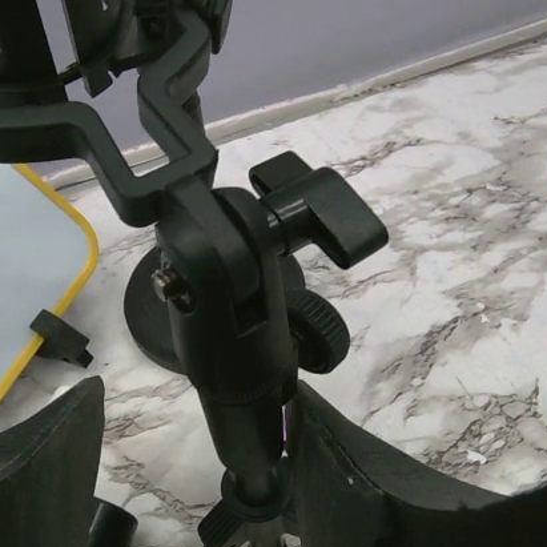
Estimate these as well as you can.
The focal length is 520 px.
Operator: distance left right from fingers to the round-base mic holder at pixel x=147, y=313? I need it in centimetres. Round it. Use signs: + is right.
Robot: -3
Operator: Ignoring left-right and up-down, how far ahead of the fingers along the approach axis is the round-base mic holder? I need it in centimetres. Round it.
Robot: 12
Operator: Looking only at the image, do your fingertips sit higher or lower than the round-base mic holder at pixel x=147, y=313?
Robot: lower
